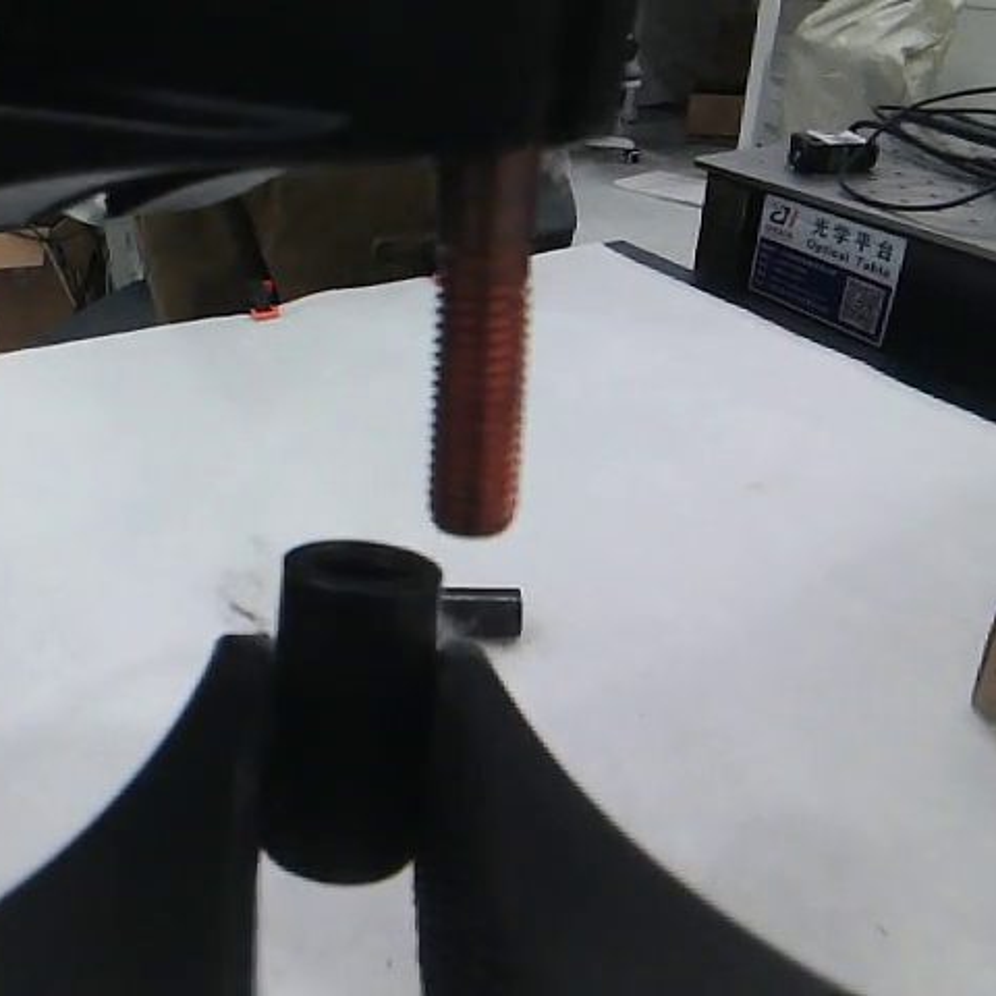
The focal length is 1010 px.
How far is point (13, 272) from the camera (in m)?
2.217
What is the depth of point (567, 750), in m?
0.328
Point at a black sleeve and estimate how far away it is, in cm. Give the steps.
Pixel: (351, 708)
Endpoints: (334, 883), (367, 543)
Size in the image = √((367 - 334)² + (883 - 543)²) = 342 px
Actual size ≈ 3.6 cm
Depth = focal length · actual size / size in the image = 1010 · 3.6 / 342 = 10.6 cm
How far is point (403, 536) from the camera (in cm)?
44.0
